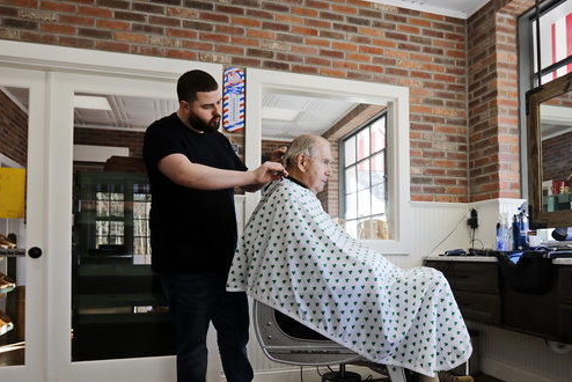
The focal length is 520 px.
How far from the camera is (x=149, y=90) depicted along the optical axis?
3.34 meters

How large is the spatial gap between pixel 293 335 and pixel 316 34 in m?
2.34

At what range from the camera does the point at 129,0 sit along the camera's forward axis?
3309 mm

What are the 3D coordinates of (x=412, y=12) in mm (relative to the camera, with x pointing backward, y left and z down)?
(-3806, -937, -1306)

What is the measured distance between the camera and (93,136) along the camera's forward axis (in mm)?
3419

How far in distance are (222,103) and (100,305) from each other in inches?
57.1

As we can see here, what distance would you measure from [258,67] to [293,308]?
2029mm

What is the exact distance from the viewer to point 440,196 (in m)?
3.71

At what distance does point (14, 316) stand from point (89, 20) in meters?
1.78

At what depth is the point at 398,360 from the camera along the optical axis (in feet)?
5.82

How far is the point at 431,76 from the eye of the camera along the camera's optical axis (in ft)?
12.5

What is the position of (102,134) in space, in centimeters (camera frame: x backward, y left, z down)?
(-352, 117, -36)

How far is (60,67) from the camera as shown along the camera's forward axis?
10.6 feet

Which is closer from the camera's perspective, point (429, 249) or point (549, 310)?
point (549, 310)

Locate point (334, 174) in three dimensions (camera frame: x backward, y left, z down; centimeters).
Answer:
(-846, -80, -27)

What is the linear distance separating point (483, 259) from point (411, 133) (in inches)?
44.9

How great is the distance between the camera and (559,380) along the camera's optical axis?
274cm

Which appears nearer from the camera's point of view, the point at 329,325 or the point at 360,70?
the point at 329,325

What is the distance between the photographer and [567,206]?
9.80 ft

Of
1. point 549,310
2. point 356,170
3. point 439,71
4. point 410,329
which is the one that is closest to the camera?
point 410,329

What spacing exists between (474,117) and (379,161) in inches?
121

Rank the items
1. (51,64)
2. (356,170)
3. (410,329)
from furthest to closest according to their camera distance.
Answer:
1. (356,170)
2. (51,64)
3. (410,329)

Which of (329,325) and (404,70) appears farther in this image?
(404,70)
